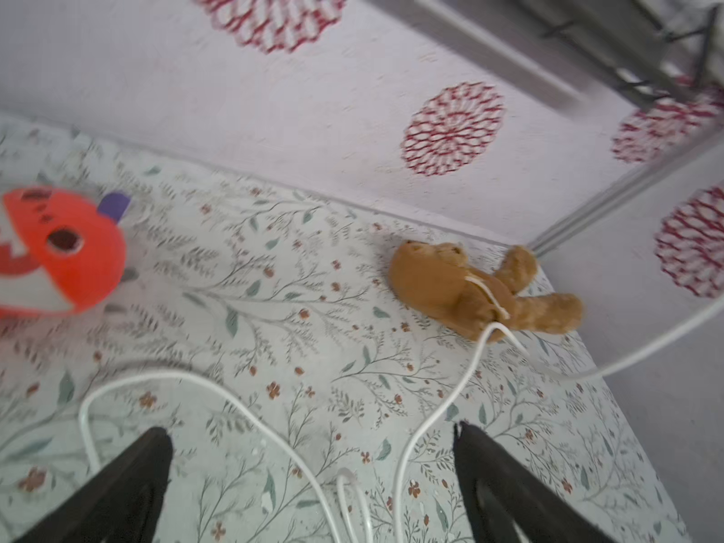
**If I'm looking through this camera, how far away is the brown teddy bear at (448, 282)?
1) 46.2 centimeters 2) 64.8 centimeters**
1)

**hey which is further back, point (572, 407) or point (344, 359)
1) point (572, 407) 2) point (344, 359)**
1)

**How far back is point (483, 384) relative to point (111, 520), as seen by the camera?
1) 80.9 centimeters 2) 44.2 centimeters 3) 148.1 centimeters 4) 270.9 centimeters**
2)

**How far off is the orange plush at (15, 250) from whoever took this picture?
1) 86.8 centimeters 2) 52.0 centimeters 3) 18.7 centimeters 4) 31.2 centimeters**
3)

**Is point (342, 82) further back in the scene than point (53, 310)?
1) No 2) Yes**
2)

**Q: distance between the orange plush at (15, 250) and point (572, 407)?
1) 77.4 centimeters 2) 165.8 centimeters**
1)

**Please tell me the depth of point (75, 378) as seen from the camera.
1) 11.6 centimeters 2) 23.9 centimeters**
2)

